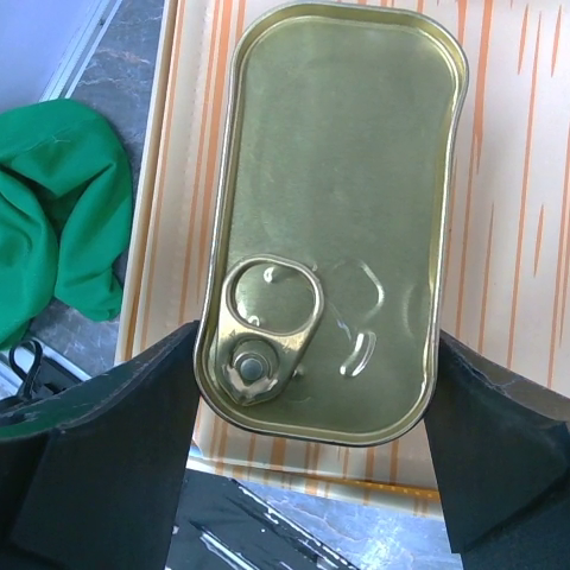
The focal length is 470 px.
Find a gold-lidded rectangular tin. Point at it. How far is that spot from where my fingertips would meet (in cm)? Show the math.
Where the fingertips would meet: at (307, 338), depth ≈ 14.9 cm
Gold-lidded rectangular tin: at (317, 341), depth ≈ 10.7 cm
Ahead = object depth - fingertip depth = 10.7 - 14.9 = -4.2 cm
Right of the fingertips ≈ 0.3 cm
Down from the fingertips ≈ -0.4 cm
Distance = √(ahead² + right² + down²) = √((-4.2)² + 0.3² + (-0.4)²) = 4.2 cm
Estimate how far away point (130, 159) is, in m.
0.51
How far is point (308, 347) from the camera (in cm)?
10.7
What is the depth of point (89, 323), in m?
0.51
